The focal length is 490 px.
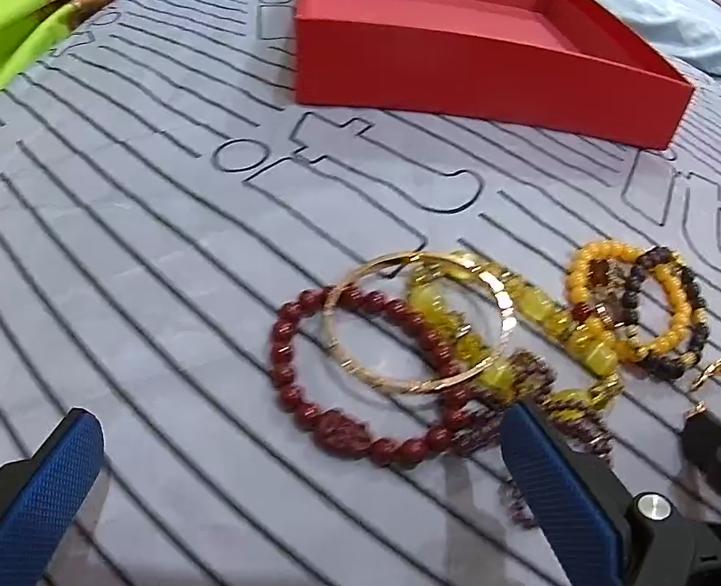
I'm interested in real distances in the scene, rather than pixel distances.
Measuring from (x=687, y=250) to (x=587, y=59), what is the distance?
11.1 centimetres

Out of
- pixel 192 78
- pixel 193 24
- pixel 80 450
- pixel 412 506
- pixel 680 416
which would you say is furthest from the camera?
pixel 193 24

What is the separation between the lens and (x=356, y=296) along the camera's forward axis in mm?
166

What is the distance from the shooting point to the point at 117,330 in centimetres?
14.8

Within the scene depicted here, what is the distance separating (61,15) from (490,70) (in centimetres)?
35.1

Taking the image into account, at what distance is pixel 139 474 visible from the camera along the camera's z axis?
0.12 meters

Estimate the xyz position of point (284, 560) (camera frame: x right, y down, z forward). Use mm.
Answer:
(-18, 71, 114)

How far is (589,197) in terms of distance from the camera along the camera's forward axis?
0.729 ft

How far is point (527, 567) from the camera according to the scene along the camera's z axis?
0.12m

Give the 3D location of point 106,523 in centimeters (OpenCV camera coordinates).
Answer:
(-6.7, 6.5, 11.0)

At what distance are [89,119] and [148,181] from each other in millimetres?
72

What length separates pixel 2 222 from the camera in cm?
16.6

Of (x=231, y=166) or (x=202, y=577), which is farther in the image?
(x=231, y=166)

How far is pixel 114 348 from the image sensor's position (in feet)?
0.47

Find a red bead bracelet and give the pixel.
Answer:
(351, 384)

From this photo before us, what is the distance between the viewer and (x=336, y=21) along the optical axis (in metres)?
0.20

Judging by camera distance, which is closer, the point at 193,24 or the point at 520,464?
the point at 520,464

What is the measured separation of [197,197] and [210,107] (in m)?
0.07

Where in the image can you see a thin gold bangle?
(415, 321)
